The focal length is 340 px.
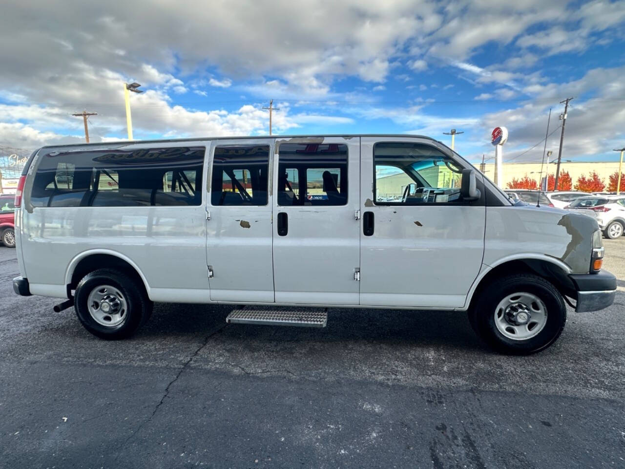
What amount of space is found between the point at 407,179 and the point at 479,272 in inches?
46.4

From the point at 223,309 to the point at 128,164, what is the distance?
2.34 meters

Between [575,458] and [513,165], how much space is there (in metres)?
83.4

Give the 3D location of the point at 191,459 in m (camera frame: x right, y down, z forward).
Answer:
(-0.78, 1.45, 2.17)

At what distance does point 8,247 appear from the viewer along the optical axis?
11.0 m

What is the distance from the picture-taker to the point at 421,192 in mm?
3441

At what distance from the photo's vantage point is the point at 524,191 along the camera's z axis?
11578 millimetres

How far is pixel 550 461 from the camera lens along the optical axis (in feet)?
7.02

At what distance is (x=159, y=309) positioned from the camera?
5039 mm

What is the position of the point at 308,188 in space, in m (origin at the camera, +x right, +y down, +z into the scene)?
(-0.04, -0.47, 3.48)

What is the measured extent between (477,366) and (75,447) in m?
3.35

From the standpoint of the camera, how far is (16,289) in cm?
401

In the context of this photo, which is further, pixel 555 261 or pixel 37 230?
pixel 37 230

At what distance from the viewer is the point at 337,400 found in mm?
2756

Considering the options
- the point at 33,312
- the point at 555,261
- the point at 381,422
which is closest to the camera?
the point at 381,422

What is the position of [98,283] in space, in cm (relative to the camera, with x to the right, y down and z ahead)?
(-243, 55, 384)

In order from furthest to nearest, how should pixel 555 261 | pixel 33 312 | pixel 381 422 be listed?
pixel 33 312, pixel 555 261, pixel 381 422

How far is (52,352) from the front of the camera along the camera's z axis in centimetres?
365

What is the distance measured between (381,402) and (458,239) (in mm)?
1684

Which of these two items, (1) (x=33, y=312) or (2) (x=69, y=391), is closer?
(2) (x=69, y=391)

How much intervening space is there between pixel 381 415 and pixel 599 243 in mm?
2717

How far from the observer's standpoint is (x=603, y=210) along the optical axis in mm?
11766

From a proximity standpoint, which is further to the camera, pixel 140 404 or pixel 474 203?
pixel 474 203
